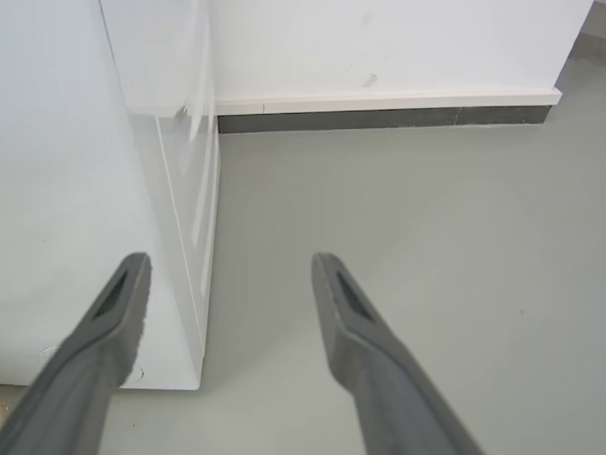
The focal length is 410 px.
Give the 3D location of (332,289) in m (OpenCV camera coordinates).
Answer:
(0.007, 0.015, 0.100)

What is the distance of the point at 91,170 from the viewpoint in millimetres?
226

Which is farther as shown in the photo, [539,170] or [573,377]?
[539,170]

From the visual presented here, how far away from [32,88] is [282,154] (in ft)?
2.251

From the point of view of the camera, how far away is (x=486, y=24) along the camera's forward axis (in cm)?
80.5

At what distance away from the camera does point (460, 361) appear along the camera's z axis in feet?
1.843

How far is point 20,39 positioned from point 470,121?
2.998 ft

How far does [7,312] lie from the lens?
0.324 metres

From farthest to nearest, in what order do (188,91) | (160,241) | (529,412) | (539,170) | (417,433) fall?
(539,170) > (529,412) > (188,91) > (160,241) > (417,433)

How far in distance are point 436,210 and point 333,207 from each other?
0.176 meters

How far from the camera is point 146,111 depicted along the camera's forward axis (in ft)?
0.806

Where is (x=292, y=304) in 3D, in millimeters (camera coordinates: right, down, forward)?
(-17, 113, 603)

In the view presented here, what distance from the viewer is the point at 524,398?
533 millimetres

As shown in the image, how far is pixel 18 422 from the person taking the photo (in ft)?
0.181

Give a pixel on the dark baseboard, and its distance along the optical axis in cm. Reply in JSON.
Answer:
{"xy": [384, 117], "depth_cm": 91.5}

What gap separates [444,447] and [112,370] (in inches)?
2.36

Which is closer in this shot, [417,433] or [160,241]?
[417,433]

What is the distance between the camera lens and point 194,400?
1.602ft
